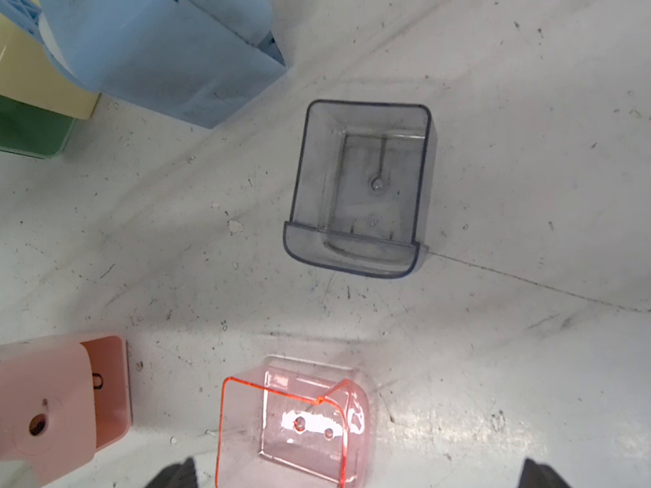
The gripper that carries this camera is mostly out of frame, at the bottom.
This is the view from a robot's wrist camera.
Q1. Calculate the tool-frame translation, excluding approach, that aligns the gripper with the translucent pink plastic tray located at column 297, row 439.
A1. left by 3.0 cm / down by 8.2 cm

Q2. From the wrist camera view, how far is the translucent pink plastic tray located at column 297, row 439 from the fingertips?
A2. 12.0 cm

